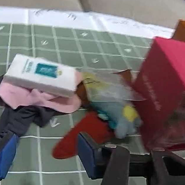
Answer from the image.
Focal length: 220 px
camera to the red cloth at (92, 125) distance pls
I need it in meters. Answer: About 0.281 meters.
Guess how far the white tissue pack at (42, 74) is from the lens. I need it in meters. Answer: It's about 0.303 meters away.
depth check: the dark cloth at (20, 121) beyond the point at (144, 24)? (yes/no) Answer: No.
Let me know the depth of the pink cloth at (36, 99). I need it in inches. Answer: Its depth is about 11.1 inches.
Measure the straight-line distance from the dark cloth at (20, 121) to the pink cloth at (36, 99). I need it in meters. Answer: About 0.037 meters, straight-line.
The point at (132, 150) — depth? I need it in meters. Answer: 0.294 meters.
